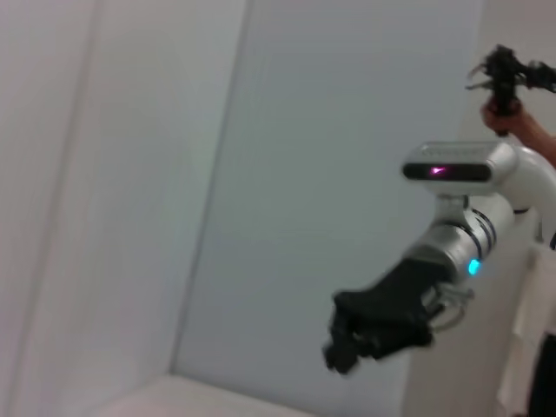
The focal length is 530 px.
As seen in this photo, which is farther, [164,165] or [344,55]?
[344,55]

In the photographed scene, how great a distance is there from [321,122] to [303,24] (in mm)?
173

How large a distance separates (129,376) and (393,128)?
22.54 inches

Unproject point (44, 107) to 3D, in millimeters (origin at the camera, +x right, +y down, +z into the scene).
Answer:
(-221, -101, 518)

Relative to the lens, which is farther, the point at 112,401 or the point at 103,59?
the point at 112,401

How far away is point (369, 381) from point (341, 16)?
2.012 ft

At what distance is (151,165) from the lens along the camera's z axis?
0.732 m

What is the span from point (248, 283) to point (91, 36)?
0.498m

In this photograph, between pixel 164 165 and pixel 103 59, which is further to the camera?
pixel 164 165

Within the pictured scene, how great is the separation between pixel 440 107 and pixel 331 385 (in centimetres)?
49.2

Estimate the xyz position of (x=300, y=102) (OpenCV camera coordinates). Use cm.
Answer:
(4.8, -18.8, 91.8)

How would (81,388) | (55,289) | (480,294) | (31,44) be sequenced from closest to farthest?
(31,44) → (55,289) → (81,388) → (480,294)

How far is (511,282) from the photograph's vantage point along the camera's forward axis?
172.9 centimetres

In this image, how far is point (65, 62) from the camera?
53.4cm

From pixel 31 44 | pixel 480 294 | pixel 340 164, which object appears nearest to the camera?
pixel 31 44

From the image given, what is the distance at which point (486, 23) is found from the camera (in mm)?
1753

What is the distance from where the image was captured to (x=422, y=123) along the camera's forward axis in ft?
2.860

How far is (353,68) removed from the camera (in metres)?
0.899

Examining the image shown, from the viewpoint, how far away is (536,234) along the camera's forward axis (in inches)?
68.07

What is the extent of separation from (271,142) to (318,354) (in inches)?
14.68

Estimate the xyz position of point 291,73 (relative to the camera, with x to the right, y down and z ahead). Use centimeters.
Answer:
(3.3, -24.0, 92.3)

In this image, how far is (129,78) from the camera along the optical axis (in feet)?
2.108

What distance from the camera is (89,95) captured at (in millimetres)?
580
